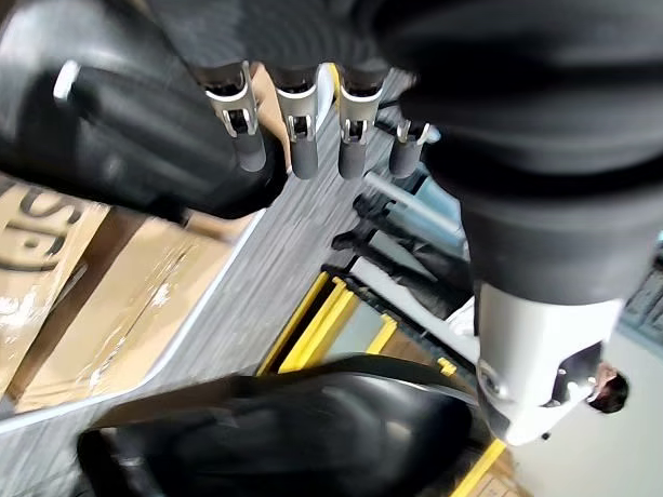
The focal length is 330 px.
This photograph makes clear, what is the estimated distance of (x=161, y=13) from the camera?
0.071 metres

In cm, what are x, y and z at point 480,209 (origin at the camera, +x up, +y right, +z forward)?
(0.8, 3.1, 6.7)

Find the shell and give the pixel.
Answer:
(96, 106)

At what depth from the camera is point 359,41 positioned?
6.8cm

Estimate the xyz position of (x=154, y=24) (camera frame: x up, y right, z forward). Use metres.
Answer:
(0.138, -0.109, 0.208)

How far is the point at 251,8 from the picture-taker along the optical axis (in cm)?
7.0

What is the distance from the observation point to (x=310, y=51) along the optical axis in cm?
7.6

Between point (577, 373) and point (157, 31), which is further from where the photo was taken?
point (157, 31)

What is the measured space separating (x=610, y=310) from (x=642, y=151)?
3.8cm

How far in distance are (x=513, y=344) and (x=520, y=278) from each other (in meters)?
0.027

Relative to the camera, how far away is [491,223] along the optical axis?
0.225ft

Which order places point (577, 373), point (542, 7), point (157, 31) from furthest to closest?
point (157, 31)
point (577, 373)
point (542, 7)

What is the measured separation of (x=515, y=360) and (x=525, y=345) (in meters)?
0.012

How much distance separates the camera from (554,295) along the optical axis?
7.2 centimetres

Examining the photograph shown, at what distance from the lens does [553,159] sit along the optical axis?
0.053m

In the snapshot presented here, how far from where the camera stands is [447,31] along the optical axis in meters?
0.049

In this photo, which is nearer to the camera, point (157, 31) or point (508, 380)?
point (508, 380)

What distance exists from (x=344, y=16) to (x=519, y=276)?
0.066 metres
